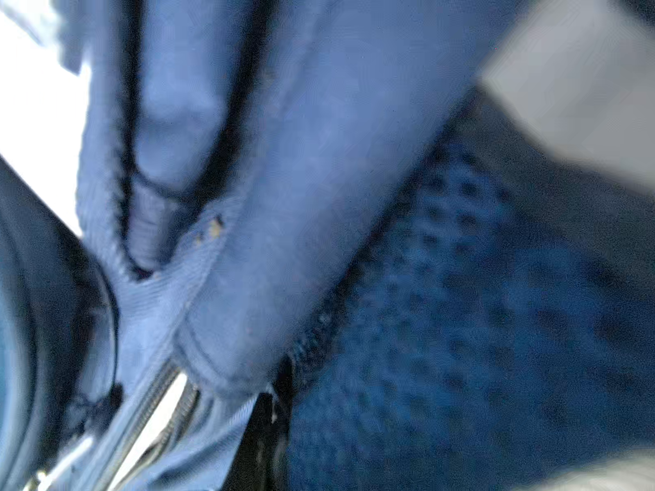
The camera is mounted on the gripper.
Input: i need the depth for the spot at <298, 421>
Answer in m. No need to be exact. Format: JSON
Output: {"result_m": 0.07}
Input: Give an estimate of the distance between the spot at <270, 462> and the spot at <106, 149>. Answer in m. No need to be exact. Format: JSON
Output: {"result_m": 0.07}
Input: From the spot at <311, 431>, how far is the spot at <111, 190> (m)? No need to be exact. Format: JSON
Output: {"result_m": 0.07}
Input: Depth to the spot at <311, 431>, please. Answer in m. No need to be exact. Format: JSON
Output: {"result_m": 0.07}
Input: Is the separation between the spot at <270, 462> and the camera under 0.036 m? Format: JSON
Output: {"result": false}
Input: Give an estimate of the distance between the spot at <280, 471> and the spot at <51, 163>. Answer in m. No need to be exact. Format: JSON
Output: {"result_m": 0.09}
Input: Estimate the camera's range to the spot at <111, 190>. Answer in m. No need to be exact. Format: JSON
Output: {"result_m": 0.05}
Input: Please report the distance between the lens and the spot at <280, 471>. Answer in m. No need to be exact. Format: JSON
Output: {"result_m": 0.06}
